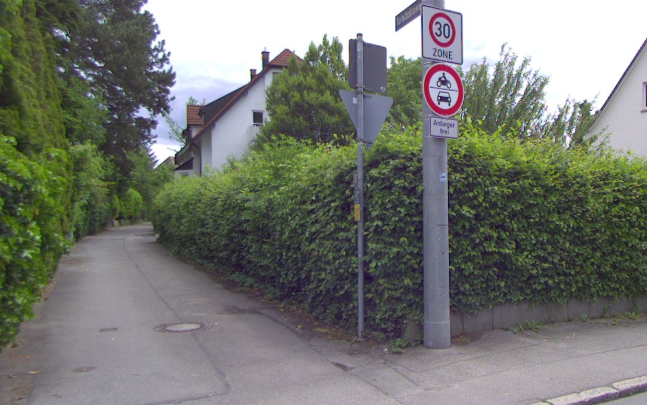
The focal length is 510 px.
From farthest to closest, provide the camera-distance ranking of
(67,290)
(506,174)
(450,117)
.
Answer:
(67,290)
(506,174)
(450,117)

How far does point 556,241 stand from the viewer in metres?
7.02

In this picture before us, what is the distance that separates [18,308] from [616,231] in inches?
305

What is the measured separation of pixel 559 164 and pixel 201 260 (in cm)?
1102

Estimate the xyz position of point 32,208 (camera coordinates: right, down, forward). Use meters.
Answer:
(-2.65, 0.06, 5.00)

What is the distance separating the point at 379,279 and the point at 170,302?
4.37 meters

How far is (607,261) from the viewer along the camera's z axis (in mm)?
7613

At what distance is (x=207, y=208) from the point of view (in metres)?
13.6

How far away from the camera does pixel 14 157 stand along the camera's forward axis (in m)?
4.64

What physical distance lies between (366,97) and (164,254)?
1316 centimetres

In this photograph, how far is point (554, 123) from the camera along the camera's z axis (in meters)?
20.8

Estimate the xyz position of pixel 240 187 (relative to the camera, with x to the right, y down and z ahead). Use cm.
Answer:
(-174, -31, 1121)

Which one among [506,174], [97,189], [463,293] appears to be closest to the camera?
[463,293]

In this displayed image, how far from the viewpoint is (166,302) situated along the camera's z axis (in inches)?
352

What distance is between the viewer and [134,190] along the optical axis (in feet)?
188

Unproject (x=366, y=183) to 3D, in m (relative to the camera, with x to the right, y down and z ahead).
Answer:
(0.55, -0.23, 6.48)

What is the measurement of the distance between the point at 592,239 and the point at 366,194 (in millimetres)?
3562

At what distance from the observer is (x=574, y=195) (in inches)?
286

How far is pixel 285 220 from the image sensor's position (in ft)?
27.6

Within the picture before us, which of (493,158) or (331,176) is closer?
(493,158)

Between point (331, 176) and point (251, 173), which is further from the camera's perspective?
point (251, 173)

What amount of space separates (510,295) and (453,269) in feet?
3.39

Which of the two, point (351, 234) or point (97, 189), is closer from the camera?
point (351, 234)
